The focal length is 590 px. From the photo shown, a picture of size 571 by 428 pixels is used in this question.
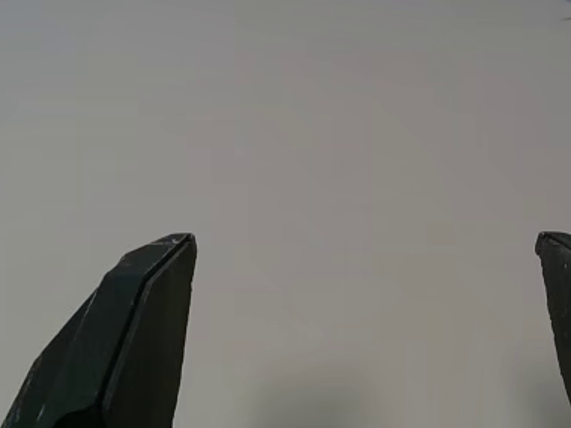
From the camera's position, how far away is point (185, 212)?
0.252 meters

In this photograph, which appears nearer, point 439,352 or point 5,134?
point 439,352

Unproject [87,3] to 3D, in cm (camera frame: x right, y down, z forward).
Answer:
(-17.2, -18.4, 52.8)

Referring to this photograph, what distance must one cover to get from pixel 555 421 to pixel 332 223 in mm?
111

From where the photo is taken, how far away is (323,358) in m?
0.179

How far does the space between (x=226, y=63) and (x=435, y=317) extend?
0.844ft

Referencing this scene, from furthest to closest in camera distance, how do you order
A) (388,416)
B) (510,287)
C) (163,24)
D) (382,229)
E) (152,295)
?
(163,24), (382,229), (510,287), (388,416), (152,295)

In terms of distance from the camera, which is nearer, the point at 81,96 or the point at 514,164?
the point at 514,164

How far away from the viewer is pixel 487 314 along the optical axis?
187mm

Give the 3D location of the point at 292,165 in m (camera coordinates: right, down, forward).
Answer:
(0.003, -0.022, 0.275)

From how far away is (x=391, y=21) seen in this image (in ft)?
1.419

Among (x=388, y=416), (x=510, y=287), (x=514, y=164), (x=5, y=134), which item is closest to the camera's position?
(x=388, y=416)

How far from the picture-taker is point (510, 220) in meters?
0.227

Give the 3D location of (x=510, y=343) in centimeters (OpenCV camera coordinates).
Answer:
(6.9, 4.0, 17.6)

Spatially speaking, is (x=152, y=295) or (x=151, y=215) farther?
(x=151, y=215)

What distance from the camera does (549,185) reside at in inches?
9.57

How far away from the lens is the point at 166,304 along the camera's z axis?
0.336 ft

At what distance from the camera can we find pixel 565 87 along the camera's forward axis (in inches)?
12.60

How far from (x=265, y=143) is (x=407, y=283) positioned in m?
0.122

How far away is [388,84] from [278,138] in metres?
0.085

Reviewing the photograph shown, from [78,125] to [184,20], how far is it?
0.175 meters

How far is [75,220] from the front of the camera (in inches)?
10.08
